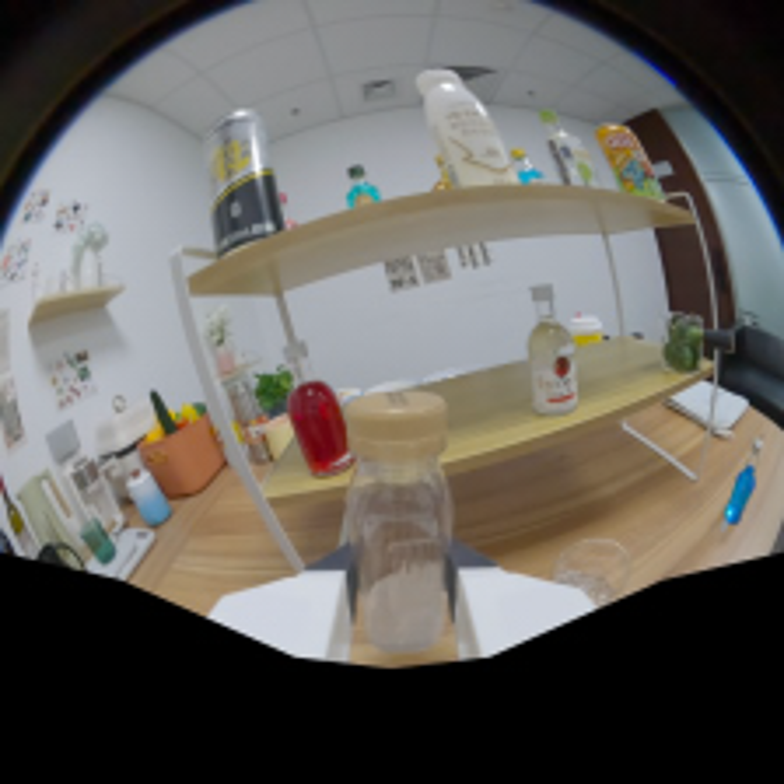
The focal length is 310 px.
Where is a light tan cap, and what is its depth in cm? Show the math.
Position in the image: (383, 425)
Edges: (348, 427), (446, 427)
Size in the image = 446 − 348 = 98 px
Physical size ≈ 3.0 cm
Depth = focal length × physical size ÷ size in the image = 310 × 3.0 ÷ 98 = 9.5 cm
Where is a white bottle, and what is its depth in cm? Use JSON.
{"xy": [470, 141], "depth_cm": 15.4}
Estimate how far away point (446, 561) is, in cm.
10.2
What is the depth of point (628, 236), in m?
1.730
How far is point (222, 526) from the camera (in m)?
0.439
